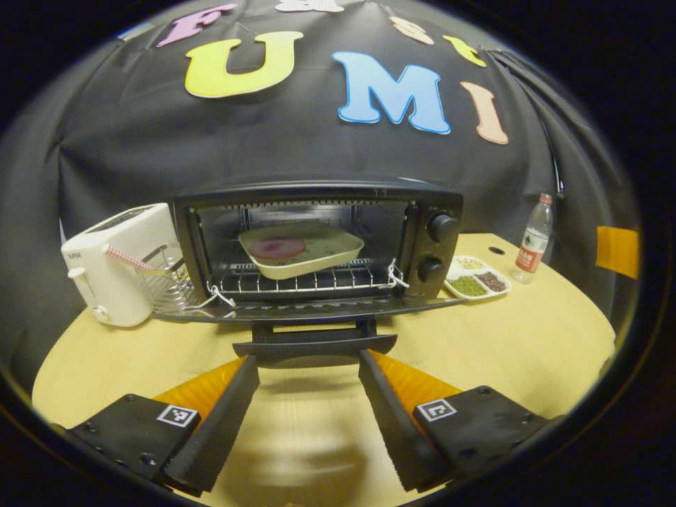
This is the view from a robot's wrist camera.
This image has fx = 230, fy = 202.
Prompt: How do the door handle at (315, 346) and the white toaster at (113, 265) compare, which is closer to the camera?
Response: The door handle.

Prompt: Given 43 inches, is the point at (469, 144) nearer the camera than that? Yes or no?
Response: Yes.

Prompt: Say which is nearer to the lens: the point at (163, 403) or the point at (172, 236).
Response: The point at (163, 403).

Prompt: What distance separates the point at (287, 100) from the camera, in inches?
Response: 17.0 inches.

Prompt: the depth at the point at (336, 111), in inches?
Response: 18.6 inches.

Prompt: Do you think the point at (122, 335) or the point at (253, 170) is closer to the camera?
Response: The point at (122, 335).

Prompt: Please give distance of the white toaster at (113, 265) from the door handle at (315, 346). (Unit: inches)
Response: 12.2 inches.

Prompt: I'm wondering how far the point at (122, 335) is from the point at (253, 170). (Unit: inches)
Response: 19.8 inches.

